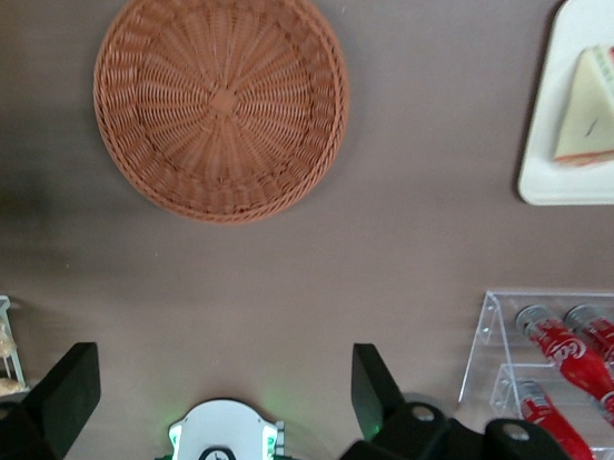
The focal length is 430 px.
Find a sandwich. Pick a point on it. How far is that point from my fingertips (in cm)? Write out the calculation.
Where the fingertips would meet: at (229, 350), depth ≈ 16.3 cm
Sandwich: at (586, 107), depth ≈ 53.8 cm
Ahead = object depth - fingertip depth = 53.8 - 16.3 = 37.5 cm
Right of the fingertips ≈ 42.1 cm
Down from the fingertips ≈ -18.5 cm
Total distance = √(ahead² + right² + down²) = √(37.5² + 42.1² + (-18.5)²) = 59.3 cm
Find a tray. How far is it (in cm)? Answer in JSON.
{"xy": [546, 168], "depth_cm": 57.3}
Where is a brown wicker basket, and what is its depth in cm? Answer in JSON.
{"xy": [221, 91], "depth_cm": 53.2}
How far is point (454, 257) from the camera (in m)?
0.629
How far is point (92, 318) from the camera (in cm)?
66.9
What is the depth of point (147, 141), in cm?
55.4
